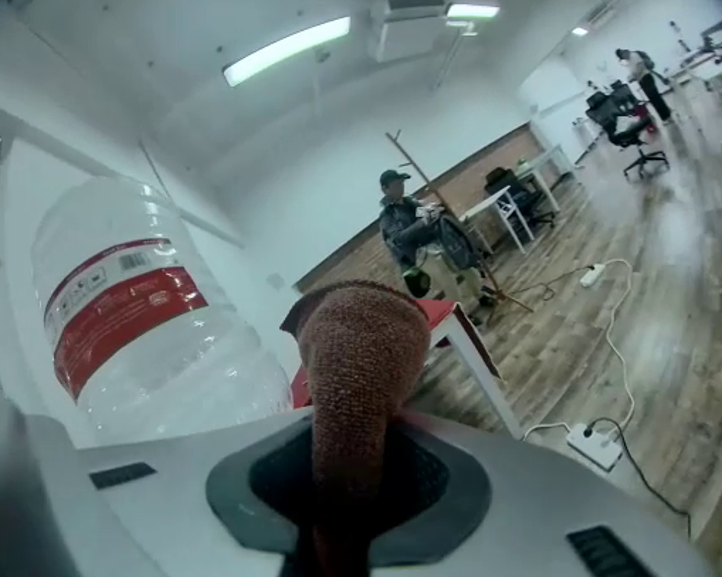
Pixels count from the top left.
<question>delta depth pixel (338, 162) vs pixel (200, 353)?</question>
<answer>About 2.41 m</answer>
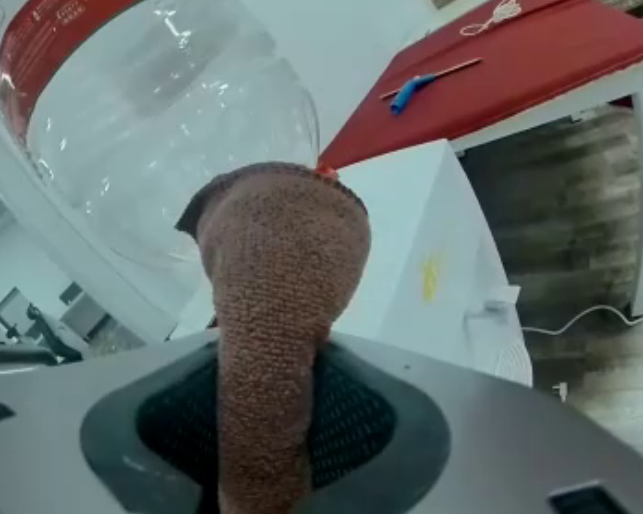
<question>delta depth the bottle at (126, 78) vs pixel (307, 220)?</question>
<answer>About 0.03 m</answer>
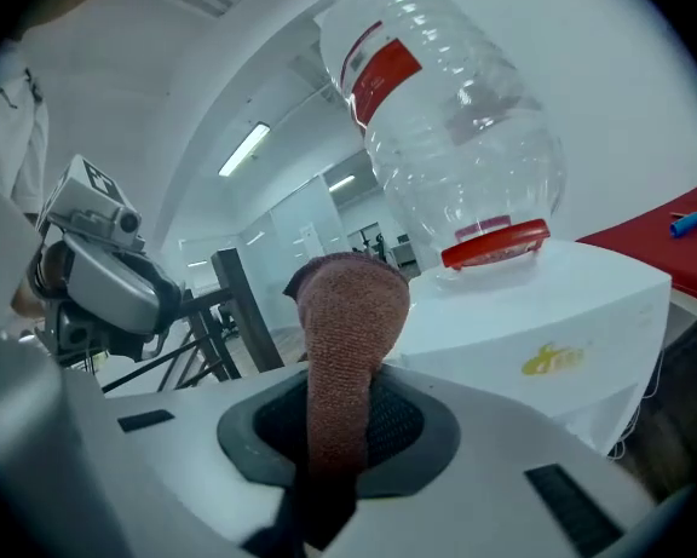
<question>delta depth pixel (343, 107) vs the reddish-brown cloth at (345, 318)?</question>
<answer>About 2.04 m</answer>
